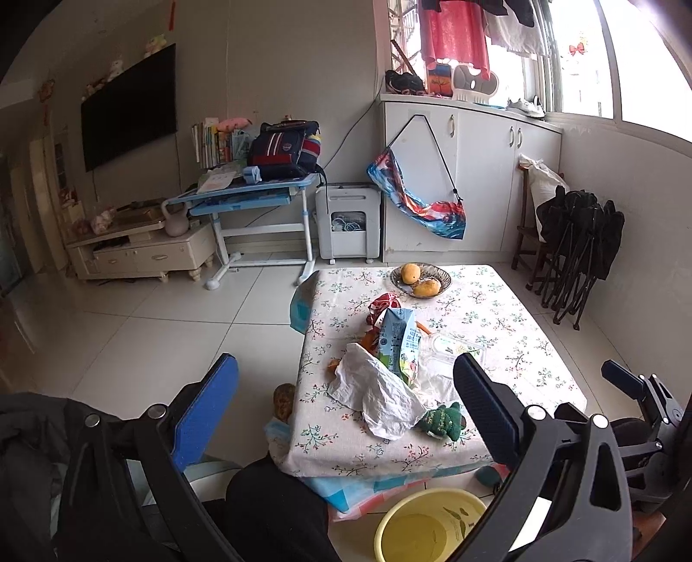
the surface at <322, 180> distance from viewpoint (metres): 1.37
the surface at <268, 262> depth from viewpoint (metres): 1.69
deeper of the surface at <412, 461> and the surface at <284, 159>: surface at <284, 159>
the surface at <284, 159> ↔ the surface at <320, 504> distance (metres): 1.23
the surface at <320, 504> distance from viewpoint (metres): 0.30
point-to-point distance the surface at <412, 461>–the surface at <322, 180> (metres): 1.35
est. distance the surface at <381, 141> to the surface at <268, 262> (metres): 1.03
